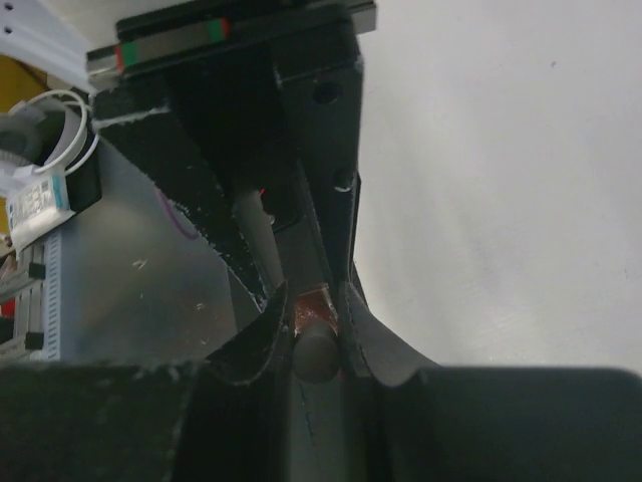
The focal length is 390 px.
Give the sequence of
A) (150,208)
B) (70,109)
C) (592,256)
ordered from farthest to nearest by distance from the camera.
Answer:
(70,109)
(150,208)
(592,256)

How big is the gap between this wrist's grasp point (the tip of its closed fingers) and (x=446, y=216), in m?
0.293

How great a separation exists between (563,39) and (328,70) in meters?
0.433

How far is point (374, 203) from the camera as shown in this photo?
0.446m

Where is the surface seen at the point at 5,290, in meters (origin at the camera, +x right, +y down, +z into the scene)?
(-0.560, 0.078, 0.685)

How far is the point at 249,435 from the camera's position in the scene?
2.15 inches

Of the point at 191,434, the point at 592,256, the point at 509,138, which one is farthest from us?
the point at 509,138

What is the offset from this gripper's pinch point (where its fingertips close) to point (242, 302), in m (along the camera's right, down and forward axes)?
(-0.096, 0.052, 0.330)

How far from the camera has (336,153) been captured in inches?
4.74

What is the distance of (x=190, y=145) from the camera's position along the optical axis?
0.360 feet

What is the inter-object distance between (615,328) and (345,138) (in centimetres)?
32.9

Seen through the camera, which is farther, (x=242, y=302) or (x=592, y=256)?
(x=242, y=302)

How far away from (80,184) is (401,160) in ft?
1.813

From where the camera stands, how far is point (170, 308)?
1.738ft

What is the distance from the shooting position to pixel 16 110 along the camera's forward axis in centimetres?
69.7

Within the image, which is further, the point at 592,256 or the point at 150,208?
the point at 150,208

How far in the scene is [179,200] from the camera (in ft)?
0.414

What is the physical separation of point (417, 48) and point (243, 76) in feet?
1.448

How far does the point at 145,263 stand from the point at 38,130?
1.299 feet

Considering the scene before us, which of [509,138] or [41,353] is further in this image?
[41,353]

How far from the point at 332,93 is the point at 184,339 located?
0.469 m

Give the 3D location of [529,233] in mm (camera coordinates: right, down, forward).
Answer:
(196, -12, 369)

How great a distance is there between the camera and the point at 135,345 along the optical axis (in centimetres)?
53.8

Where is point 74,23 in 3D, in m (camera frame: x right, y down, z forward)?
(-0.064, -0.057, 0.100)

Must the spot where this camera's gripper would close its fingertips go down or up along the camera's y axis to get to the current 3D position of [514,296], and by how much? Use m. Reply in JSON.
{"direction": "down", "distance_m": 0.029}

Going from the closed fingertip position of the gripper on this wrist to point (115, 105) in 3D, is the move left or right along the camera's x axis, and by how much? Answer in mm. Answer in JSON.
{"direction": "left", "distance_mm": 50}

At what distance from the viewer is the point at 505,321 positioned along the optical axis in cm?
35.7
